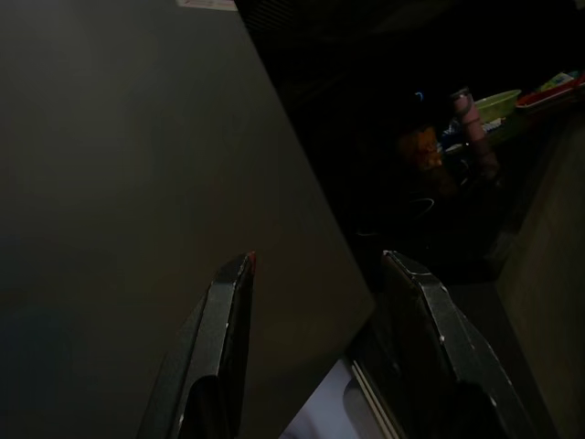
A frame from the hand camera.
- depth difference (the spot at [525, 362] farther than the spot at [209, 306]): 0.49 metres.
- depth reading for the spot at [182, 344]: 0.07 metres.
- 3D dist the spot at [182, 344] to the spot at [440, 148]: 1.02 metres.
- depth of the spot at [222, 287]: 0.09 metres.
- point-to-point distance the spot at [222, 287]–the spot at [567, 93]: 1.09 metres.
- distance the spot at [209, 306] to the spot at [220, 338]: 0.01 metres.
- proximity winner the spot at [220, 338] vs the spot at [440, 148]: The spot at [220, 338].
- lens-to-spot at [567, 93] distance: 0.87 metres.
